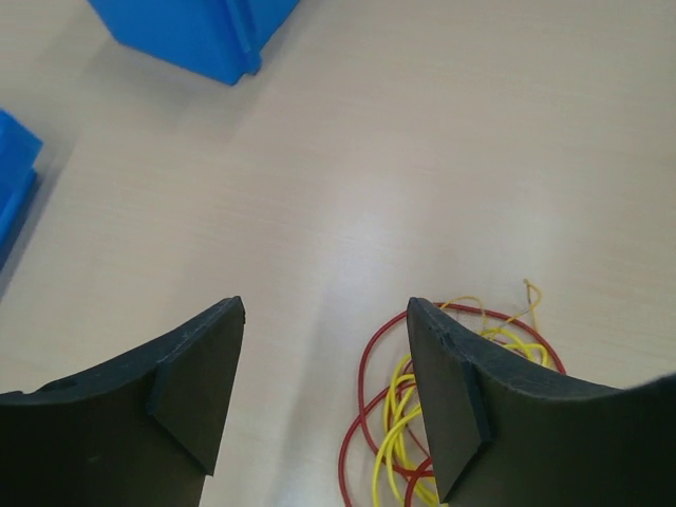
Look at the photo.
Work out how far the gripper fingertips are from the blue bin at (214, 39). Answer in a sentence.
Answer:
The straight-line distance between the gripper tips and the blue bin at (214, 39) is 24.4 cm.
